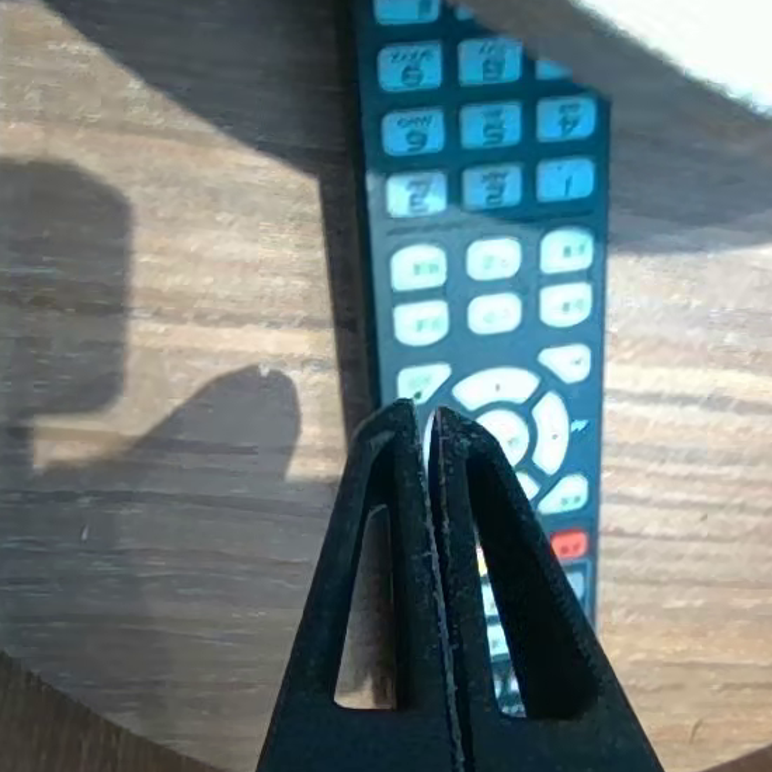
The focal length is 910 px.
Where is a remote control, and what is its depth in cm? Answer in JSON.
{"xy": [482, 149], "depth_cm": 16.7}
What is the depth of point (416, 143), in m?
0.164
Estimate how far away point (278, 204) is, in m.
0.181
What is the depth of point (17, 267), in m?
0.176
